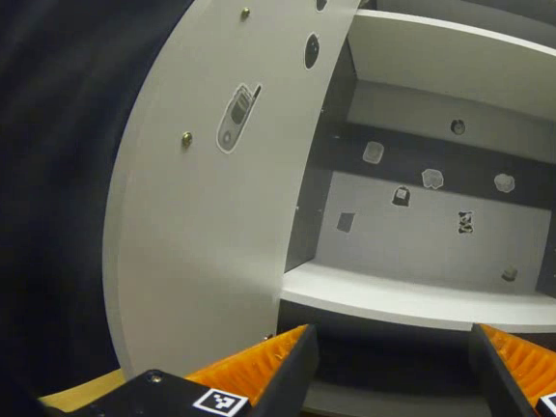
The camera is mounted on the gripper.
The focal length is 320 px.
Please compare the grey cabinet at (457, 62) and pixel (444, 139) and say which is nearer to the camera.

The grey cabinet at (457, 62).

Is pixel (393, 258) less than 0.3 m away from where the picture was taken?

No.

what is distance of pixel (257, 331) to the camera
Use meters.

Approx. 0.31 m.

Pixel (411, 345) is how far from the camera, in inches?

Approx. 20 in.

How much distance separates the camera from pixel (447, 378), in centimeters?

Approx. 42 cm.

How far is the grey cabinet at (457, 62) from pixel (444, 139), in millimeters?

Approx. 187 mm.

